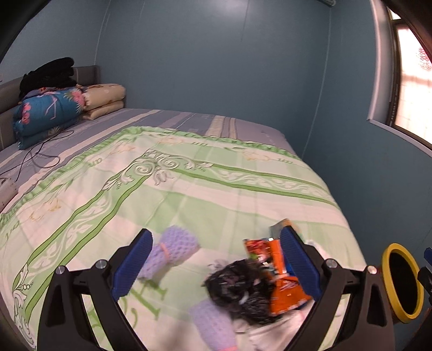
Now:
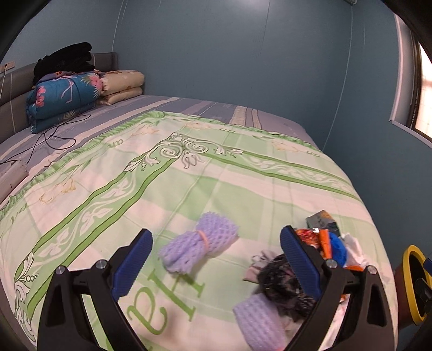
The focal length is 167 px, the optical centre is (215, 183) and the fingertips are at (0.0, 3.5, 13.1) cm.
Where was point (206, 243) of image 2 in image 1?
[166, 254]
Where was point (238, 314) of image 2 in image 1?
[192, 315]
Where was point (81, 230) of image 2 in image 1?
[67, 244]
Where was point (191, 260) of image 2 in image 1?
[152, 269]
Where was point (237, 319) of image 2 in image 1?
[193, 319]
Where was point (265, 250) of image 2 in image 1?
[219, 260]
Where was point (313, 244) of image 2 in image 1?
[263, 254]
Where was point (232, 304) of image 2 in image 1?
[190, 306]
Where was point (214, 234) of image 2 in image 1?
[174, 245]
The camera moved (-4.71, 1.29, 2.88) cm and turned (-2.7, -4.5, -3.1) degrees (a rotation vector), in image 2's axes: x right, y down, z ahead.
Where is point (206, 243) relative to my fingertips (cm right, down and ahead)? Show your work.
In image 1: (166, 254)
Lens distortion: too large to triangulate
Depth by eye: about 20.0 cm
Right of the camera: about -1.2 cm
Down from the camera: about 7.6 cm
From the fingertips = (right, down, depth) - fingertips = (-1.2, 7.6, 20.0) - (0.0, 3.5, 13.1) = (-1.2, 4.1, 6.9) cm
If I closed now, would that point be between the fingertips? no
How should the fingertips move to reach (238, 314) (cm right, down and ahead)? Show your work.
In image 1: (192, 315)
Lens distortion: too large to triangulate
Depth by eye: about 13.7 cm
Right of the camera: about 2.4 cm
Down from the camera: about 14.0 cm
From the fingertips = (right, down, depth) - fingertips = (2.4, 14.0, 13.7) - (0.0, 3.5, 13.1) = (2.4, 10.5, 0.6) cm
If I closed now, would that point be between the fingertips? no
